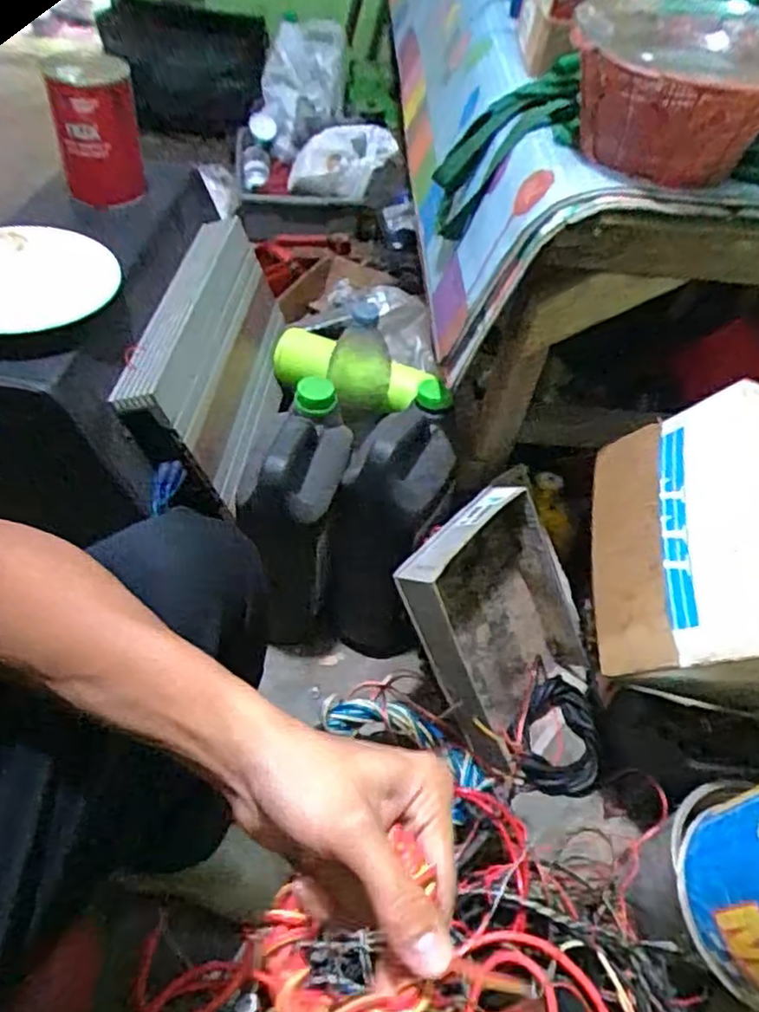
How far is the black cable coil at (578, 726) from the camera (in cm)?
88.9
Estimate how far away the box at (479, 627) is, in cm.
87.4
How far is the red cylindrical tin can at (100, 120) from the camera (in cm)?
89.9
